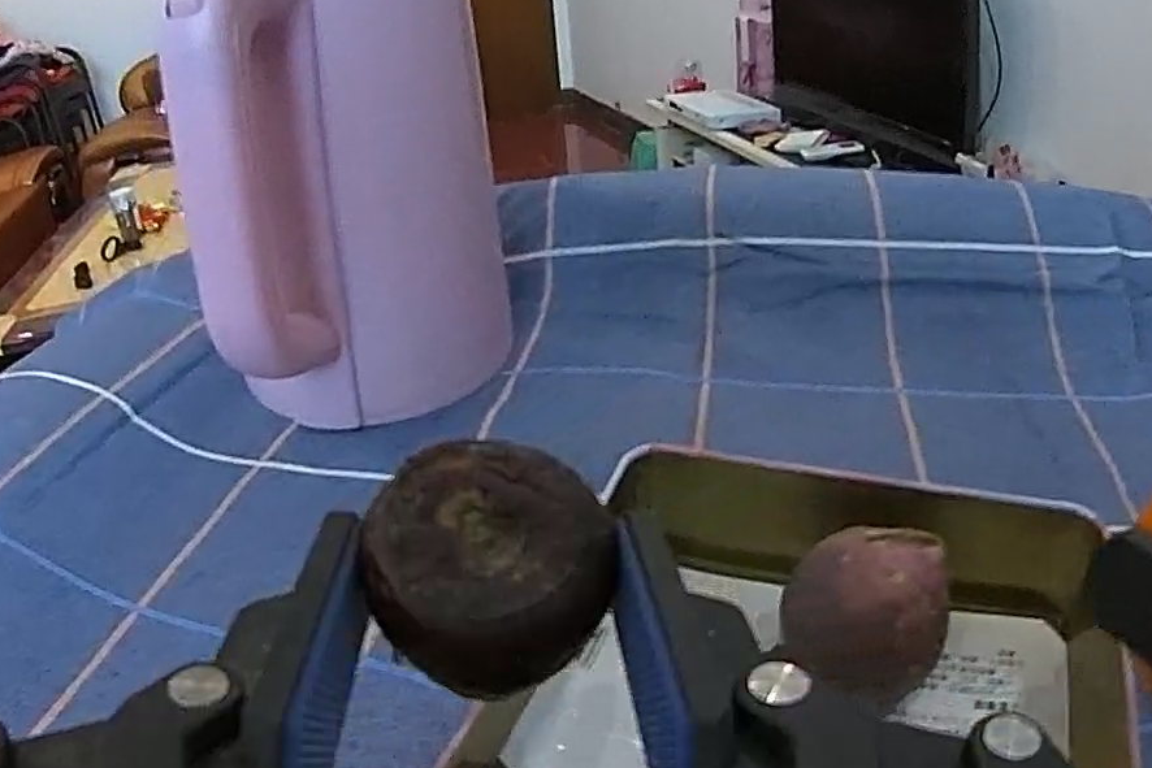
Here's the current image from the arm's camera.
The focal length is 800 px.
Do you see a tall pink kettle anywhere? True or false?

True.

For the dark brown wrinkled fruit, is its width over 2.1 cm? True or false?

True.

